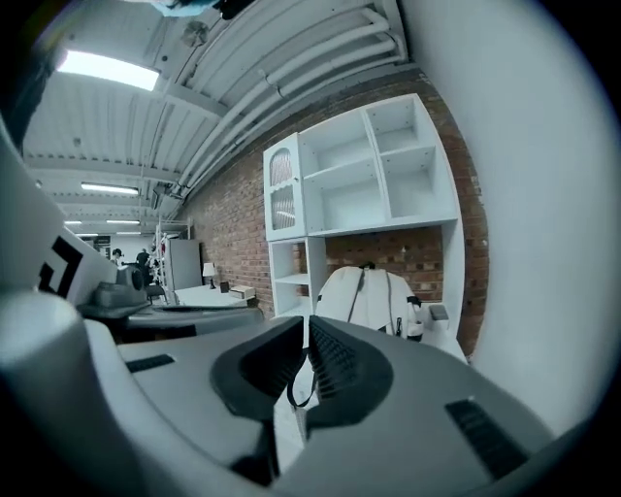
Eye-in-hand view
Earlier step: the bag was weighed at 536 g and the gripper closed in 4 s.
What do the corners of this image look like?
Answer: Dark and blacked out
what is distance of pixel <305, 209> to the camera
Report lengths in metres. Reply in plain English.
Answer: I'd estimate 0.773m.
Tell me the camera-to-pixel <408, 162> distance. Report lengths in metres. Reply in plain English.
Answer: It's roughly 0.588m from the lens.
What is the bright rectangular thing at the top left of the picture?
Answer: A ceiling light
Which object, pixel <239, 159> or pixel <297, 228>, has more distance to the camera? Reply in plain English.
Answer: I'd go with pixel <239, 159>.
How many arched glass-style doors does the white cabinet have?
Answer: One
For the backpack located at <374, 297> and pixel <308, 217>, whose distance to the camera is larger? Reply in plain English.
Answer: That's pixel <308, 217>.
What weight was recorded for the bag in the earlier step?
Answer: The bag was recorded at 536 g.
